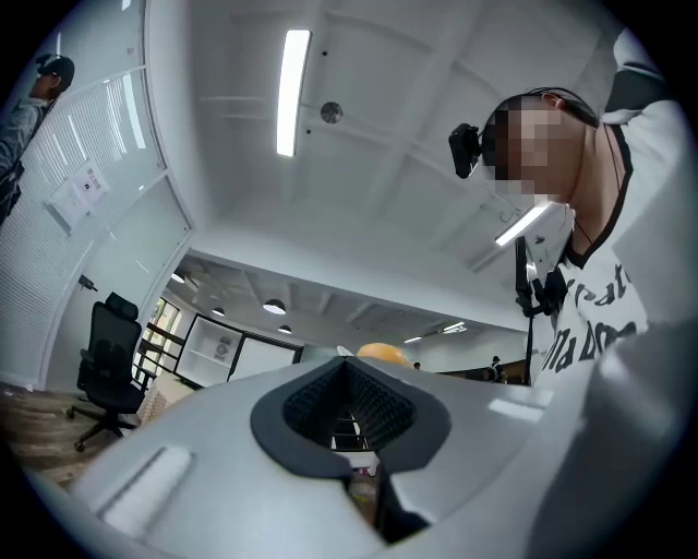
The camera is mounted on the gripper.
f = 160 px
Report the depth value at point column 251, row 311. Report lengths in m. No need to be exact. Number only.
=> 5.9
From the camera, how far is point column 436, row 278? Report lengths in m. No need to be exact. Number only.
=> 3.0
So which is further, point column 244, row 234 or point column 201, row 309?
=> point column 201, row 309
